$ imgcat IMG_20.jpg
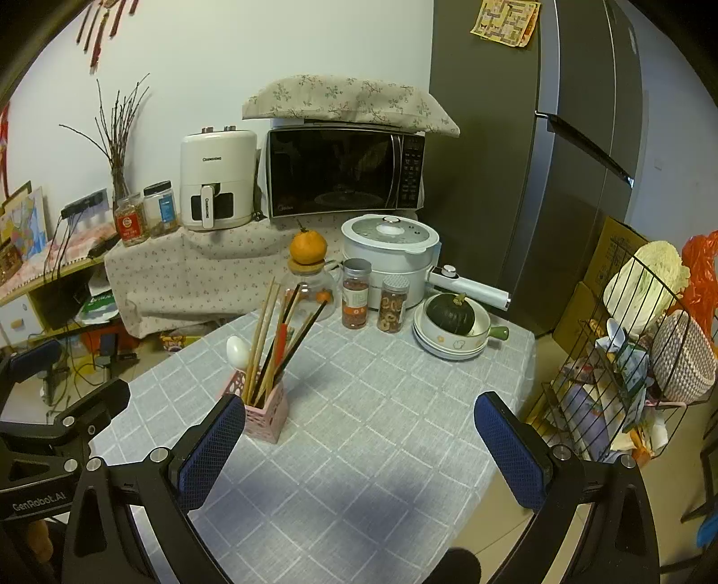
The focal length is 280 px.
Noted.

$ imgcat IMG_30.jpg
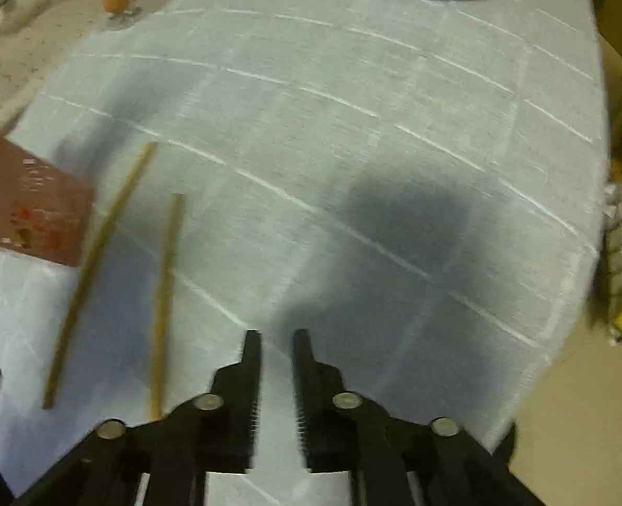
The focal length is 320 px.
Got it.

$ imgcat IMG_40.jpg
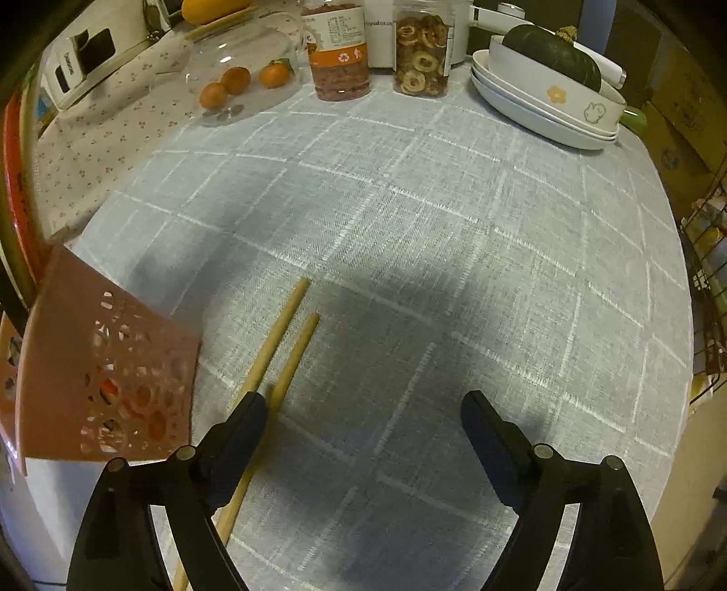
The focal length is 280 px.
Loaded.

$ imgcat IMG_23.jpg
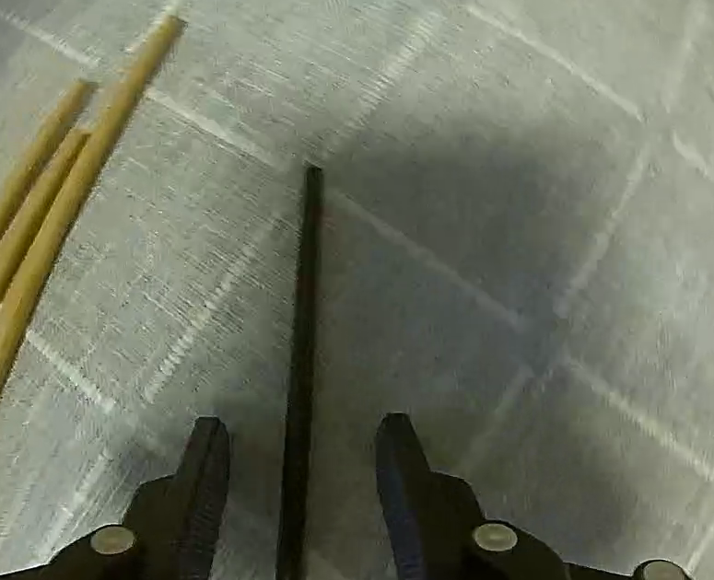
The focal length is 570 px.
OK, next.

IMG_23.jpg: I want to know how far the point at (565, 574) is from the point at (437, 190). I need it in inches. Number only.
4
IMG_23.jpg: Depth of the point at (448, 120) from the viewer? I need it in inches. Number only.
6
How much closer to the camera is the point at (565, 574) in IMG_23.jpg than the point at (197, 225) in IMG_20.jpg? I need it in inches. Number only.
23
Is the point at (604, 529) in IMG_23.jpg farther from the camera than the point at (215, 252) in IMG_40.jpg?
Nope.
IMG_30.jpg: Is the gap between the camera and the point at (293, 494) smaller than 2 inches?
Nope.
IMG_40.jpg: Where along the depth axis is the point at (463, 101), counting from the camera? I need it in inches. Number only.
8
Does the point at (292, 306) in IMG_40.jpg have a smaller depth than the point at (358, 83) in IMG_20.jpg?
Yep.
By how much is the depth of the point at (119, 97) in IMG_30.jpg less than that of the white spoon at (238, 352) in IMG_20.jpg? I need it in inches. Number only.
5
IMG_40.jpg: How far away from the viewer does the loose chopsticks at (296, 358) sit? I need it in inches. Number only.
5
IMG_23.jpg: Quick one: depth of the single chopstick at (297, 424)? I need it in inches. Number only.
5
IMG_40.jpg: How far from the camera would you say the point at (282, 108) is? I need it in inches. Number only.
8
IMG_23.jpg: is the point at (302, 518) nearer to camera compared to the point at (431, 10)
Yep.
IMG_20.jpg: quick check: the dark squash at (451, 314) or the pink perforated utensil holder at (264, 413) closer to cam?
pink perforated utensil holder
